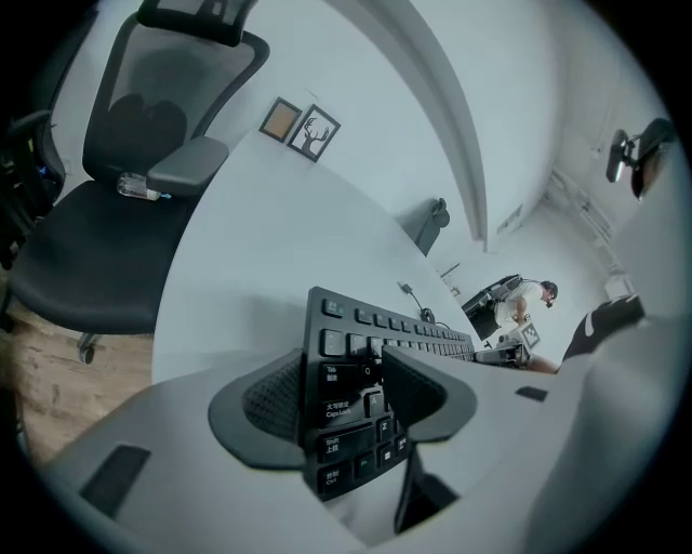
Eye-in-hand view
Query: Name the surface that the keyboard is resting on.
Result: The keyboard is resting on a smooth white tabletop.
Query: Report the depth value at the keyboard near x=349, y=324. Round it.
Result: 10 cm
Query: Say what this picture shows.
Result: A fisheye view shows a gripper's dark fingers at a black keyboard on a white table, with an office chair to the left and people in the background.
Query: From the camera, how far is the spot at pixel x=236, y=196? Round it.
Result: 17 cm
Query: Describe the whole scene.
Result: A wide fisheye camera looks past two dark gripper fingers at a black keyboard on a white table. A black mesh office chair with a clear plastic bottle on its seat stands on a wood-look floor to the left, and two small framed pictures are near the far edge of the table. In the background on the right, a person in a white top and dark cap is leaning forward in a pale room.
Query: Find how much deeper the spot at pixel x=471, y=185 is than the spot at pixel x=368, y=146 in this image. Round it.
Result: 39 cm
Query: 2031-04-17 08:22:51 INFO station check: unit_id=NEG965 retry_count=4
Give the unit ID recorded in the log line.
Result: The unit ID is NEG965.
